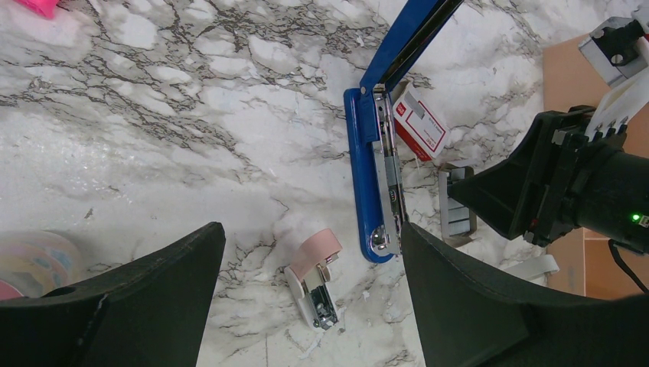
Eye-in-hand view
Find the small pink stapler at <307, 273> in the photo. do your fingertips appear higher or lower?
higher

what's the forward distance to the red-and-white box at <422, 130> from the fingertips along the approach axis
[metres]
about 0.152 m

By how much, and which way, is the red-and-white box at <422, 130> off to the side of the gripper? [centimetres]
right by 9.5 cm

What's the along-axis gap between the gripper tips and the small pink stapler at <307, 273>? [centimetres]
about 1.7 cm

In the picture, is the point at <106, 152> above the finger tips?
yes

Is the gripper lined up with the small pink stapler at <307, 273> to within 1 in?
no

